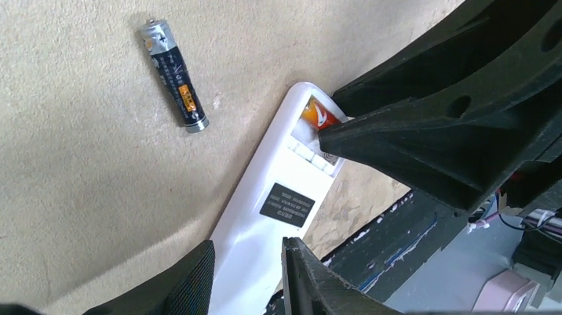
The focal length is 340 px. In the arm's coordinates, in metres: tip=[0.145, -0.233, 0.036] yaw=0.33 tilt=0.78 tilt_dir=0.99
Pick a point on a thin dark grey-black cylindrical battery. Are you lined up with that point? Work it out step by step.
Thin dark grey-black cylindrical battery: pixel (155, 30)
Spot straight below the gripper: (230, 226)
Error right in the picture ~ -0.027 m
Error up in the picture ~ 0.084 m
Picture right, in the arm's axes = (cos(yaw), sin(yaw)) = (cos(0.33), sin(0.33)) = (0.946, 0.324)
Picture up, in the arm's axes = (-sin(yaw), cos(yaw)) = (-0.324, 0.946)
Move = error right * picture right + error up * picture up = -0.027 * (0.946, 0.324) + 0.084 * (-0.324, 0.946) = (-0.053, 0.071) m
Target = tip + move = (0.145, -0.233) + (-0.053, 0.071) = (0.092, -0.162) m
Length of the move = sqrt((-0.053)**2 + 0.071**2) = 0.089 m
Lined up (within 0.02 m)? 0.089 >= 0.02, so no
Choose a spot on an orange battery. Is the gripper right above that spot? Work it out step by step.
Orange battery: pixel (317, 115)
Spot straight below the gripper: (230, 226)
Error right in the picture ~ 0.051 m
Error up in the picture ~ 0.048 m
Picture right, in the arm's axes = (cos(yaw), sin(yaw)) = (cos(0.33), sin(0.33)) = (0.946, 0.324)
Picture up, in the arm's axes = (-sin(yaw), cos(yaw)) = (-0.324, 0.946)
Move = error right * picture right + error up * picture up = 0.051 * (0.946, 0.324) + 0.048 * (-0.324, 0.946) = (0.033, 0.062) m
Target = tip + move = (0.145, -0.233) + (0.033, 0.062) = (0.178, -0.171) m
Length of the move = sqrt(0.033**2 + 0.062**2) = 0.070 m
Lined up (within 0.02 m)? 0.070 >= 0.02, so no
